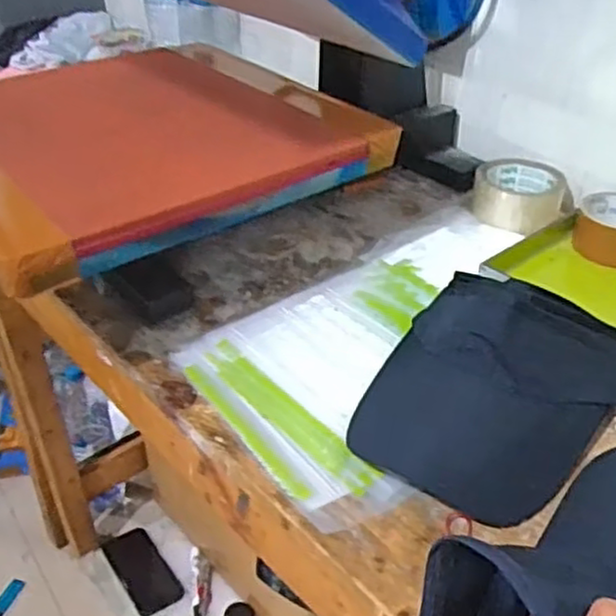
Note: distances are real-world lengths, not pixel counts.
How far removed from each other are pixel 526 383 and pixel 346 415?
0.139 m

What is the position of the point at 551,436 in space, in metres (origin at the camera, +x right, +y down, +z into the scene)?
(0.180, 0.095, 0.536)

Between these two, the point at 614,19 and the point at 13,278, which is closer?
the point at 13,278

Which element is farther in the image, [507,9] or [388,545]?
[507,9]

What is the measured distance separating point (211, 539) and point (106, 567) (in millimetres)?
185

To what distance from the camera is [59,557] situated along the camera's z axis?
4.414 feet

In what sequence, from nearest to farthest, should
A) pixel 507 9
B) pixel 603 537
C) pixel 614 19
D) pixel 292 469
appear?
pixel 603 537 → pixel 292 469 → pixel 614 19 → pixel 507 9

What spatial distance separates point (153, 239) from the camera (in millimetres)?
571

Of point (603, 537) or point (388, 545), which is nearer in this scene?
point (603, 537)

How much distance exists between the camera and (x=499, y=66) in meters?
0.860

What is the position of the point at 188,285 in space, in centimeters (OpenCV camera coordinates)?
(-11.9, -2.2, 72.5)

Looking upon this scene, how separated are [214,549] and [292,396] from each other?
0.750 meters

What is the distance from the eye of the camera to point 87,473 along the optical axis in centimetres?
125.3

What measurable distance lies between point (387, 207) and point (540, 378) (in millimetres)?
392

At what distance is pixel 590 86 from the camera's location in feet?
2.539

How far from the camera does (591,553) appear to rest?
0.341 meters

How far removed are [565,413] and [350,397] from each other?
165mm

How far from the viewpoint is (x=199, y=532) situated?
127.2cm

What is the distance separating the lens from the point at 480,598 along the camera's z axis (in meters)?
0.362

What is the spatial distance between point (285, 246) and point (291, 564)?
35.9cm

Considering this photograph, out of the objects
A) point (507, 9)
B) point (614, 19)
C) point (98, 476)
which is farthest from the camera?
point (98, 476)

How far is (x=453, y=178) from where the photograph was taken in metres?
0.925

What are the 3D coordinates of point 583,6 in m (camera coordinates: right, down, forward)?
(0.282, -0.308, 0.745)
